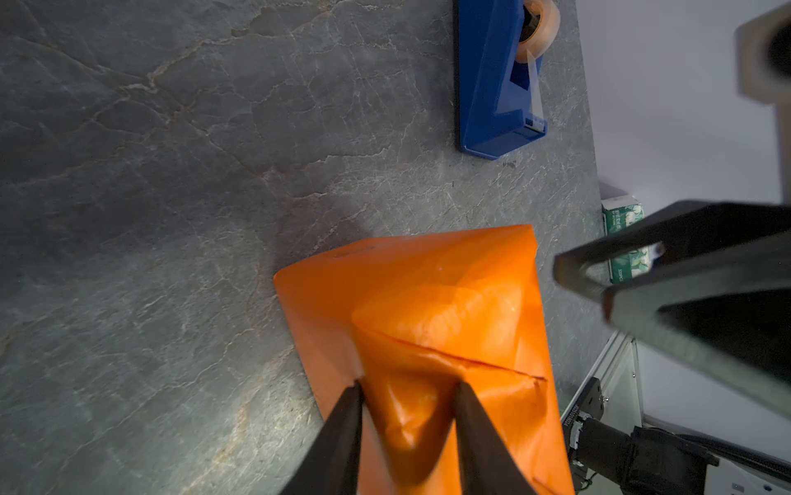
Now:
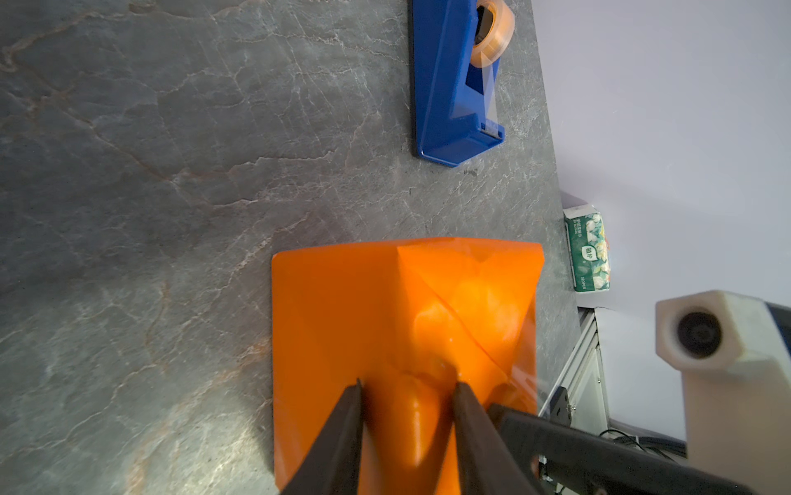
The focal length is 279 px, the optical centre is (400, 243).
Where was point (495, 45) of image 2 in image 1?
[541, 42]
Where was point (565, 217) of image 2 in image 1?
[603, 208]
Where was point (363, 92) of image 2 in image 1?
[412, 92]
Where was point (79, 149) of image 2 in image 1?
[199, 153]
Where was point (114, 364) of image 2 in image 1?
[225, 326]
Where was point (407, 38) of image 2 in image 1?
[452, 37]
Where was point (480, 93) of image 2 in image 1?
[525, 89]
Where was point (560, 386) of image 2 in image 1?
[593, 377]
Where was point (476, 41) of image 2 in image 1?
[521, 38]
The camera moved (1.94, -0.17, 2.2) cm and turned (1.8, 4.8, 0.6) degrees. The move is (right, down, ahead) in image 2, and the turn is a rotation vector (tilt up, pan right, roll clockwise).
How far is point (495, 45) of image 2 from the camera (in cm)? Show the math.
In image 1: (541, 42)
Lens distortion: small, but non-square pixels can throw off triangulation
Depth by eye ≈ 23.3 cm
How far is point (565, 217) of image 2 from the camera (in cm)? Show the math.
In image 1: (603, 208)
Lens distortion: small
Without the rotation = (603, 208) rotated by (-1.8, -4.8, -0.6) degrees = (568, 217)
Shift in x = 568 − 565 = 3 px, too small to triangulate
Depth by eye ≈ 51.9 cm
